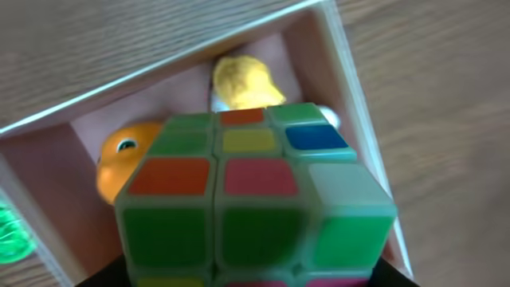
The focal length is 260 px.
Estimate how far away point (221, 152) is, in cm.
6.7
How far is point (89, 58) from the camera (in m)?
0.200
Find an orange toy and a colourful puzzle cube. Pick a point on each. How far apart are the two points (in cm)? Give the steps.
Orange toy: at (120, 155), depth ≈ 16.4 cm
Colourful puzzle cube: at (255, 200), depth ≈ 5.2 cm
Difference across the image ≈ 8.6 cm
Depth difference = 16.4 - 5.2 = 11.2 cm
Total distance = √(difference across the image² + depth difference²) = √(8.6² + 11.2²) = 14.1 cm
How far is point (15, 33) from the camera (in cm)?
18.8
